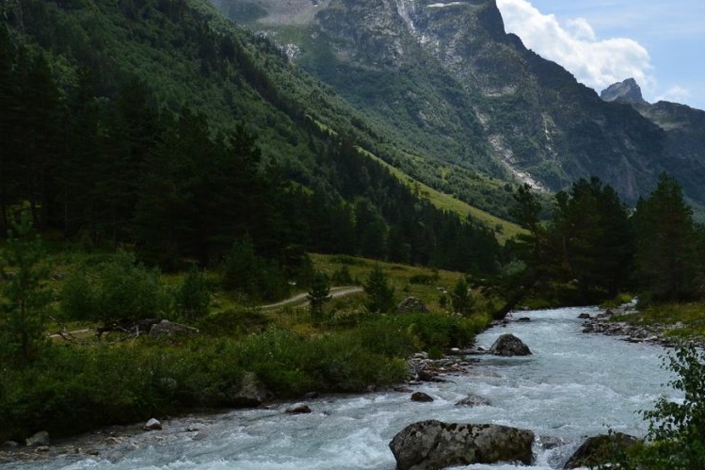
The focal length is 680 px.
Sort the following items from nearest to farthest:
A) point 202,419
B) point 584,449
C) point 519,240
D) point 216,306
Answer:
point 584,449 < point 202,419 < point 216,306 < point 519,240

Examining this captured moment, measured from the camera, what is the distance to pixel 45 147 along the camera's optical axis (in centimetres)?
6441

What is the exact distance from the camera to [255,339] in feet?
102

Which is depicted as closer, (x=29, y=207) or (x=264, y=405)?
(x=264, y=405)

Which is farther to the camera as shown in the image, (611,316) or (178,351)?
(611,316)

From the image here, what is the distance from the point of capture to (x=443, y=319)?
149ft

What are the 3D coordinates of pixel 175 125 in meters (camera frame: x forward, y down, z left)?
(77.15, -12.45, 20.12)

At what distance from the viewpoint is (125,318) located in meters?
36.3

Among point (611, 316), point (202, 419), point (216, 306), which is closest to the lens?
point (202, 419)

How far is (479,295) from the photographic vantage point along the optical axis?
246 ft

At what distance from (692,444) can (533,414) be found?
49.2 ft

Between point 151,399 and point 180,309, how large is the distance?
13.2 m

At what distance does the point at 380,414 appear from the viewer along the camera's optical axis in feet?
81.2

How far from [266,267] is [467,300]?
698 inches

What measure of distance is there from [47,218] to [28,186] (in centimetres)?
568

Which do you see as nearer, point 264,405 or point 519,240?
point 264,405

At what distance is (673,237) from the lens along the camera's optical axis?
2403 inches

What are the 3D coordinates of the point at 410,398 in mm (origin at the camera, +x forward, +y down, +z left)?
(27320, 6526, -2339)

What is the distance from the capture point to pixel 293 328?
127 feet

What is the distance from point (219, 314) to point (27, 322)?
14853 mm

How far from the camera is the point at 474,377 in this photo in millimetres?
32047

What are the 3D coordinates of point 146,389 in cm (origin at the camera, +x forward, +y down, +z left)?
(2535, 566, 757)

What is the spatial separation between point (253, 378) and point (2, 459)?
10.2 meters
